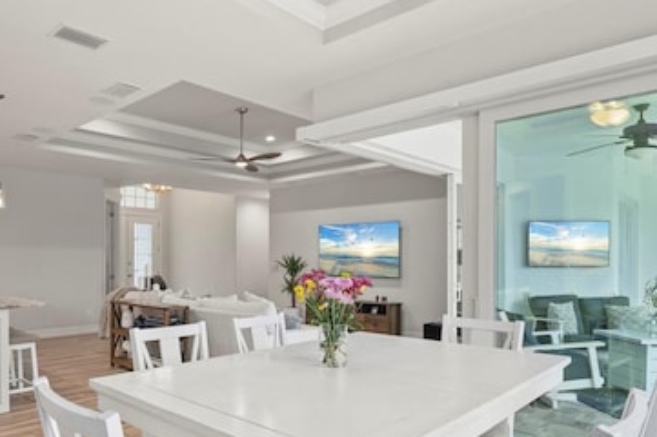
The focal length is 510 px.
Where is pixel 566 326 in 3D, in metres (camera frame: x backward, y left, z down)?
(-3.20, -1.36, 0.65)

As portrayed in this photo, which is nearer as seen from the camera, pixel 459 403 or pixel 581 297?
pixel 459 403

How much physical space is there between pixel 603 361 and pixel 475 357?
127 cm

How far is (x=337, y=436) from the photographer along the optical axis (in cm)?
115

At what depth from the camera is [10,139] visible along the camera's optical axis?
5450 millimetres

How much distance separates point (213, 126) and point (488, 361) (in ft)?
17.6

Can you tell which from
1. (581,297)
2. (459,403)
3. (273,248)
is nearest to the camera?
(459,403)

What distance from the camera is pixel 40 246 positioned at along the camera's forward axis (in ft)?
23.9

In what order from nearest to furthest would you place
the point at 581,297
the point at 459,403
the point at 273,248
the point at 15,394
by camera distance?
1. the point at 459,403
2. the point at 581,297
3. the point at 15,394
4. the point at 273,248

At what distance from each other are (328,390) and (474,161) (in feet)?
7.88

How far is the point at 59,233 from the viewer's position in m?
7.53

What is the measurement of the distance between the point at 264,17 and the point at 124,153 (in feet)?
14.1

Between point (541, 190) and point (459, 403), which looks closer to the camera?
point (459, 403)

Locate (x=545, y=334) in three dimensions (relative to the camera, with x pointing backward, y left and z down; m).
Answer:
(-3.27, -1.27, 0.71)

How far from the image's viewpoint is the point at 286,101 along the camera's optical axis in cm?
448

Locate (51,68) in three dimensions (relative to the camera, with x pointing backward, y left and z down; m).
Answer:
(-3.53, 2.03, -1.09)

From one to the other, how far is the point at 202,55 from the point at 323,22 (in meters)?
0.83

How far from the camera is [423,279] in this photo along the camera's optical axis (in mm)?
7715

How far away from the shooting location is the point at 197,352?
7.76ft

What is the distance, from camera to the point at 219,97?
5.43 meters

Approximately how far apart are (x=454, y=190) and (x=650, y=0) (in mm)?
4204

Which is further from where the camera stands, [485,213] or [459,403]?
[485,213]

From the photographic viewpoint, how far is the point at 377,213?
825 cm
